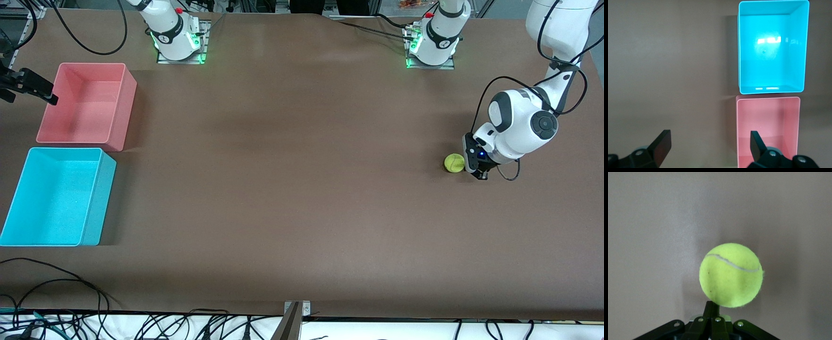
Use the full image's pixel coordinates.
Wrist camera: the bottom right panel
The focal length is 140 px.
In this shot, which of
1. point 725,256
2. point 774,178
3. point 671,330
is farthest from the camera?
point 774,178

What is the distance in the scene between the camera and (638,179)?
0.17 meters

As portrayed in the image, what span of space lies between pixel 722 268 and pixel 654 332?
0.07 metres

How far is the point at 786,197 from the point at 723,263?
0.12m

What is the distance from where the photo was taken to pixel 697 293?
175 millimetres

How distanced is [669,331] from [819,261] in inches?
7.36

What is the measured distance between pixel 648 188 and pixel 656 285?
0.402 ft

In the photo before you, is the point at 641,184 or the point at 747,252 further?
the point at 641,184

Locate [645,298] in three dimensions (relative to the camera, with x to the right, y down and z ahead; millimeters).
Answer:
(-98, 53, 175)

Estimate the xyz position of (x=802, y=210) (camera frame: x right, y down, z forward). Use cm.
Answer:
(10.1, -5.9, 16.8)

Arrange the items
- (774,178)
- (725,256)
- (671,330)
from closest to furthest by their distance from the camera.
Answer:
(671,330) < (725,256) < (774,178)

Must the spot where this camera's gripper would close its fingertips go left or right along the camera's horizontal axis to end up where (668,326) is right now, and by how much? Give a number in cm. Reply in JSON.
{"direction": "left", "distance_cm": 3.1}

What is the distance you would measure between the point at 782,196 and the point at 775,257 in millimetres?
76

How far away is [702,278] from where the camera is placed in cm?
13.0

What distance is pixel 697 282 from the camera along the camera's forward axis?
174mm

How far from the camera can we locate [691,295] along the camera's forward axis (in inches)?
6.89

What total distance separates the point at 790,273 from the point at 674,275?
148mm

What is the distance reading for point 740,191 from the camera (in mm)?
167

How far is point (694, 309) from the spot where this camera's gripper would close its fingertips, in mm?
28

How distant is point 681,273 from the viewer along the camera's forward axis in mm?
173

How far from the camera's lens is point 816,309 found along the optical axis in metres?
0.18

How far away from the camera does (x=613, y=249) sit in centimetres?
17.1

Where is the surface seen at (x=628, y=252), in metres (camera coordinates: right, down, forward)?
(-0.118, -0.006, 0.171)

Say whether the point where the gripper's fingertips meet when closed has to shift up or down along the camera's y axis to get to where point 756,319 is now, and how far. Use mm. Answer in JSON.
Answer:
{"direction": "down", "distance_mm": 19}

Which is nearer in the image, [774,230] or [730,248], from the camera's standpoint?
[730,248]

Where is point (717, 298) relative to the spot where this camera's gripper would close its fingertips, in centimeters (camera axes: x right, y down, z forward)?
(0.8, -2.4, -3.8)

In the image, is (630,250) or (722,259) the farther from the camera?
(630,250)
